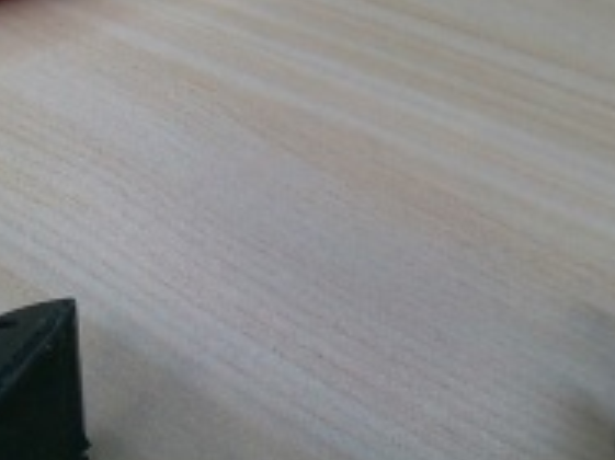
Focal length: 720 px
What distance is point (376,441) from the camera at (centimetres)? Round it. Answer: 10 centimeters
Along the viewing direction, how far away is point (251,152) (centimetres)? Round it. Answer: 13 centimeters
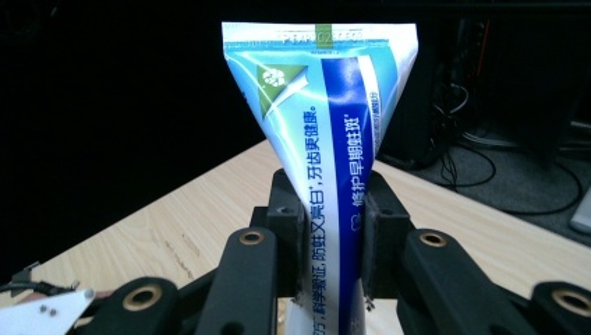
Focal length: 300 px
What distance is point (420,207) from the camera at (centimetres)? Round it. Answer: 41 centimeters
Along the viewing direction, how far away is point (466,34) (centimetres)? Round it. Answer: 150 centimeters
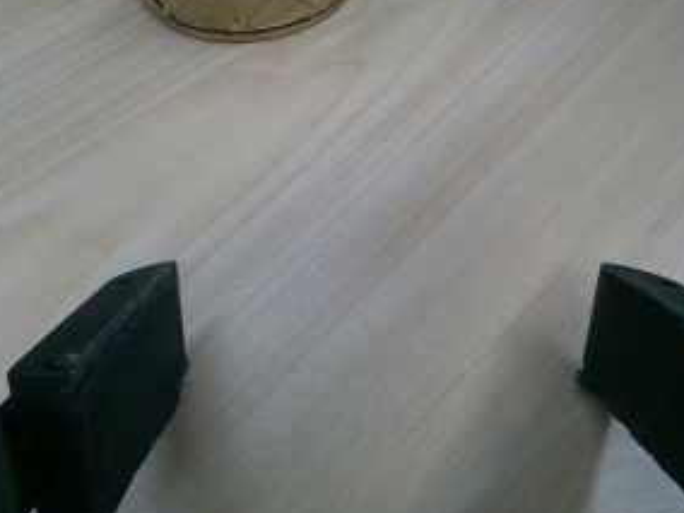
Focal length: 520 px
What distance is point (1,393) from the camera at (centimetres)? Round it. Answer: 10 centimeters
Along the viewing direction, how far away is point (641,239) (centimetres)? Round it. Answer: 12 centimeters
